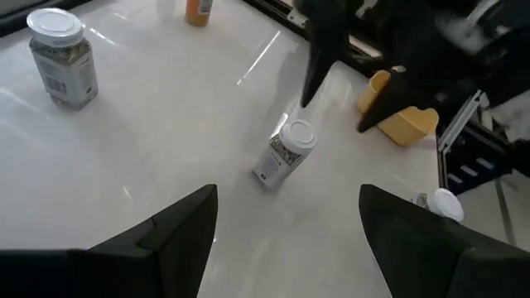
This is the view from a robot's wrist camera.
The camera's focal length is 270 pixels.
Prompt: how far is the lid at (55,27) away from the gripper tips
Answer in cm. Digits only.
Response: 30.5

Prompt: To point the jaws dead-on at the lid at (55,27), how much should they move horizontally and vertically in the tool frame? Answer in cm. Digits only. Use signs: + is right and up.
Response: (-22.1, 8.1)

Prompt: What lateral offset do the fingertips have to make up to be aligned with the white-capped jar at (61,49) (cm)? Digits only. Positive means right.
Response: -22.2

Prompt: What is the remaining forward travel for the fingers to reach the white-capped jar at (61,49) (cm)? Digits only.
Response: 19.6

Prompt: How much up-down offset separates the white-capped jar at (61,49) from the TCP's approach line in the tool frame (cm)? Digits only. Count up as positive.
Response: 6.1

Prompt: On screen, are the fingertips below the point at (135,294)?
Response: no

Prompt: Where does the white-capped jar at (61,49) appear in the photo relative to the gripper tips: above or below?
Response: above

